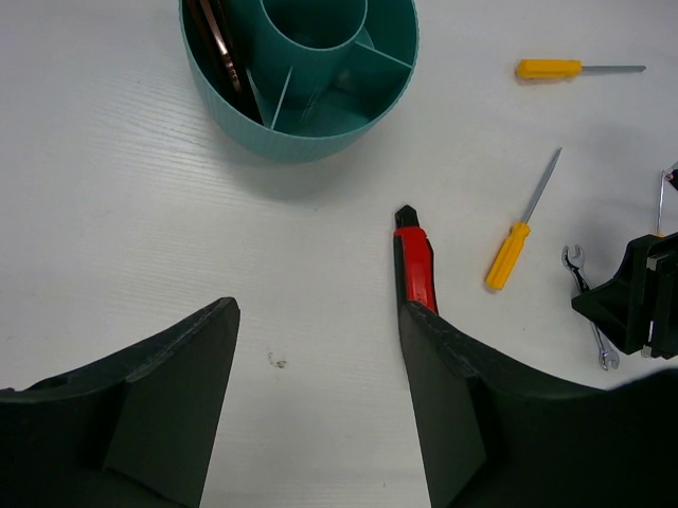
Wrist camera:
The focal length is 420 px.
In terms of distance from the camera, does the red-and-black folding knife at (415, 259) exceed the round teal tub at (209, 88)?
Yes

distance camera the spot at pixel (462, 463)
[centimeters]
Approximately 8.2 centimeters.

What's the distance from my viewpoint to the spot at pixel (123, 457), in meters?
About 0.071 meters from the camera.

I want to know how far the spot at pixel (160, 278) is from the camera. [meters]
About 0.316 meters from the camera.

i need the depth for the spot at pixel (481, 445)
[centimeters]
About 7.1 centimeters from the camera.

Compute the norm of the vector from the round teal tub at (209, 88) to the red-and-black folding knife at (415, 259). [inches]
About 8.0 inches apart.

